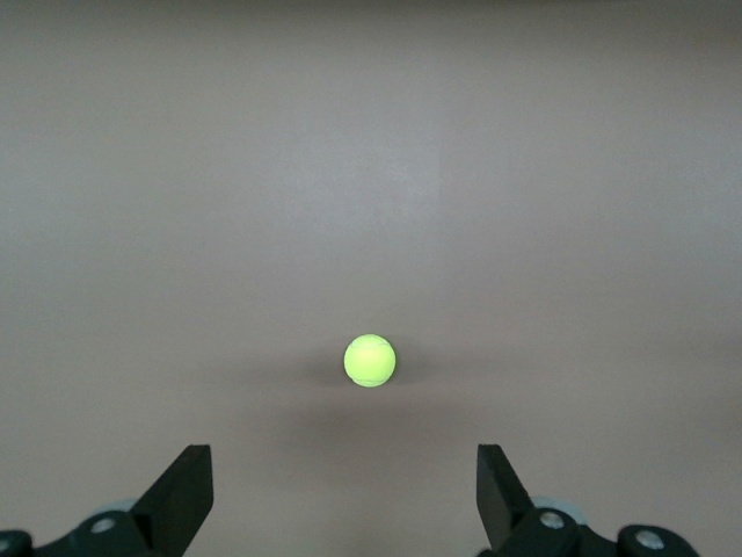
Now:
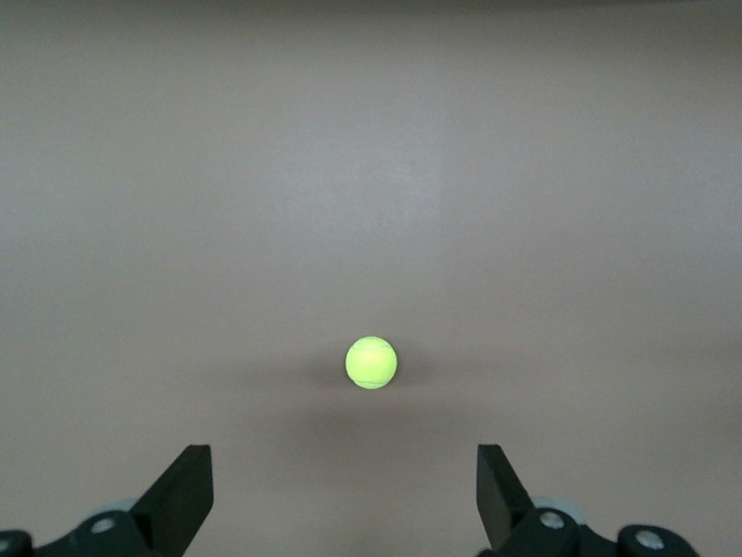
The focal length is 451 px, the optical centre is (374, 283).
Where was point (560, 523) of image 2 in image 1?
on the gripper
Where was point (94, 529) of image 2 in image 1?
on the gripper
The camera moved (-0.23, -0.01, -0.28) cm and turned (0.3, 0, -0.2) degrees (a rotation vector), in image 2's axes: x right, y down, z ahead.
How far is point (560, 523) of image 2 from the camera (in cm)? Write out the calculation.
Same point in image 1: it moves with the camera, so can't triangulate
Depth by eye ≈ 10.3 cm
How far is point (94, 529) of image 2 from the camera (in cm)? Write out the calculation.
Same point in image 1: it moves with the camera, so can't triangulate
Depth by eye ≈ 9.8 cm
